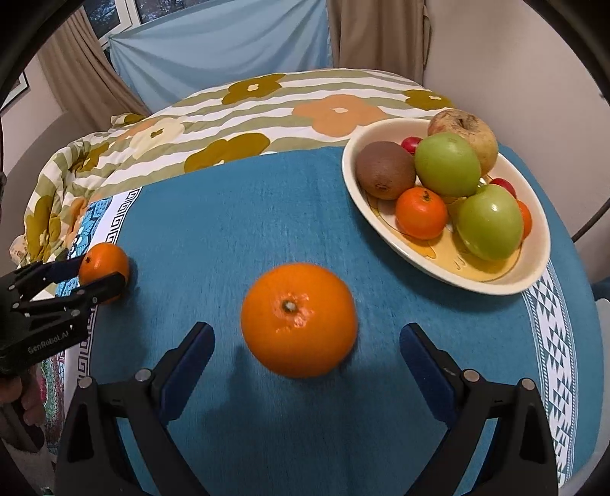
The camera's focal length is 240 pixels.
the fruit bowl at column 450, row 263 vs the blue tablecloth at column 236, row 214 farther - The blue tablecloth
foreground pick, the spot at column 270, row 297 vs the spot at column 449, row 364 - The spot at column 449, row 364
the spot at column 339, row 234 or the spot at column 438, row 227 farther away - The spot at column 339, row 234
the blue tablecloth at column 236, row 214 → the spot at column 231, row 369 length - 12.7 cm
point-to-point distance the spot at column 270, row 297–the fruit bowl at column 450, row 263 - 12.7 cm
viewer distance to the spot at column 280, row 425 - 11.2 cm
